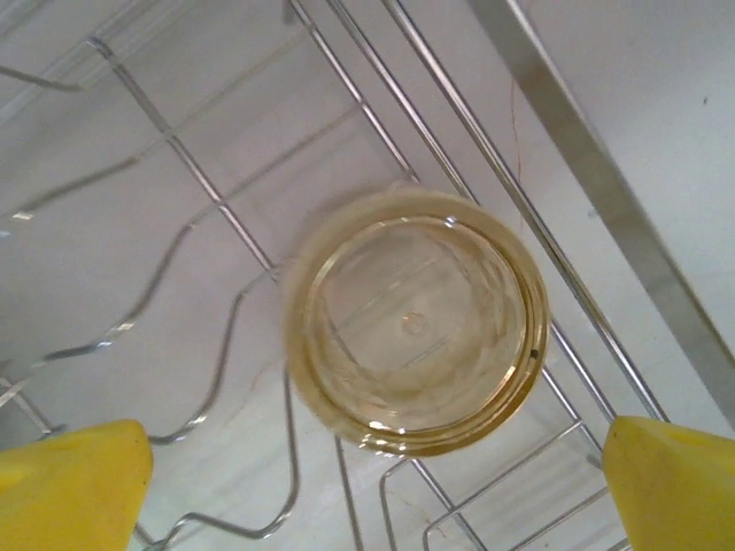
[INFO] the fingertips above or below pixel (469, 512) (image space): Above.
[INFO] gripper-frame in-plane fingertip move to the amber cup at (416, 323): Right by 19 millimetres, then down by 32 millimetres.
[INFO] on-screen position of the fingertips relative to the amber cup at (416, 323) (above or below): Below.
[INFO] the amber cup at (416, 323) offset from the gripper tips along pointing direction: 100 millimetres.
